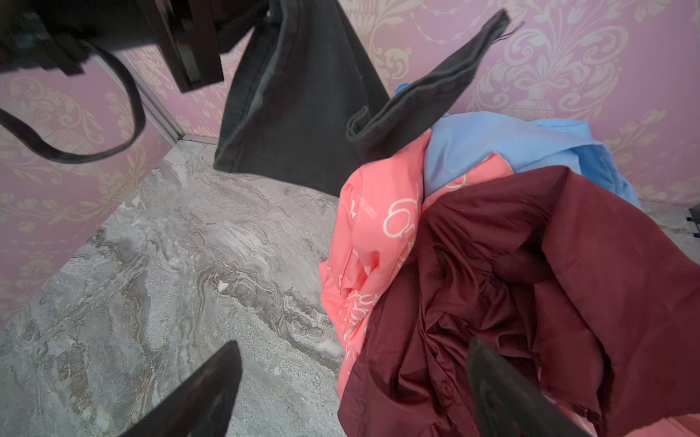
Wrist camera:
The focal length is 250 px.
Would you say the point at (117,157) sits under 1000 mm away from the camera?
a. No
b. Yes
b
From where this photo was taken, how far away is the point at (312,332)?
a. 1656 mm
b. 379 mm
c. 619 mm
d. 1013 mm
b
If you measured from the camera, would the point at (207,227) or the point at (203,14) be closer?
a. the point at (203,14)
b. the point at (207,227)
a
Please report the distance between the lens and the point at (179,310).
a. 429 mm
b. 56 mm
c. 217 mm
d. 110 mm
a
How far is the point at (146,224) located from the point at (203,14)?
a. 162 mm
b. 1136 mm
c. 594 mm
d. 311 mm
c
Seen from the camera, which is farther off, the point at (146,224) or the point at (179,147)?
a. the point at (179,147)
b. the point at (146,224)
a
Measure the straight-line distance from the point at (312,332) to the point at (179,310).
a. 697 mm
b. 246 mm
c. 1174 mm
d. 414 mm
b
